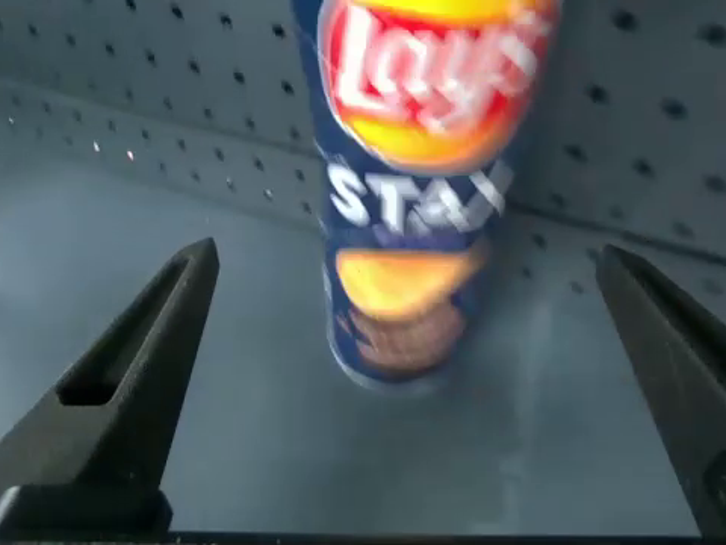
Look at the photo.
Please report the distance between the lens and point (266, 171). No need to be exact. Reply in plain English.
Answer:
The depth is 267 millimetres.
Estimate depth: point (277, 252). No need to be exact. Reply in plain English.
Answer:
I'd estimate 276 millimetres.
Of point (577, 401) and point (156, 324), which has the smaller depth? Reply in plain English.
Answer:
Point (156, 324), I think.
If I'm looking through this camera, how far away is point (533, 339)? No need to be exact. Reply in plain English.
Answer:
Roughly 230 millimetres from the viewpoint.
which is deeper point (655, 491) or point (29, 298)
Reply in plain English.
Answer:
Point (29, 298), by depth.
